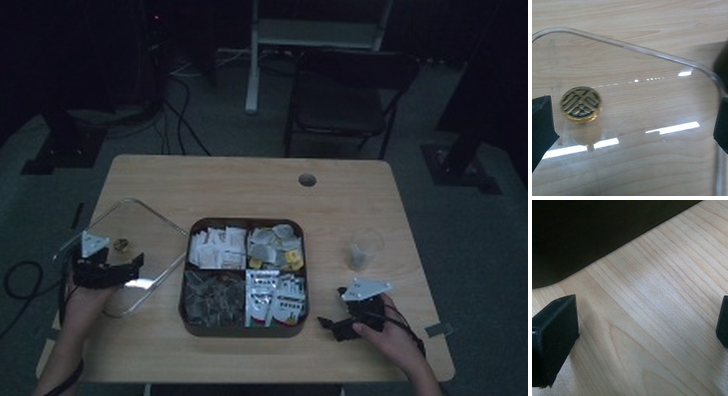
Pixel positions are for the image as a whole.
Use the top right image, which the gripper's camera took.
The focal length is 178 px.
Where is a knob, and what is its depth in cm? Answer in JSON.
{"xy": [580, 103], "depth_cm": 14.2}
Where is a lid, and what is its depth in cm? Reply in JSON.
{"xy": [641, 61], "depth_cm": 22.3}
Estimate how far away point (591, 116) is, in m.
0.137
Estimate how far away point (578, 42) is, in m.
0.241
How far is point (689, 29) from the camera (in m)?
0.271
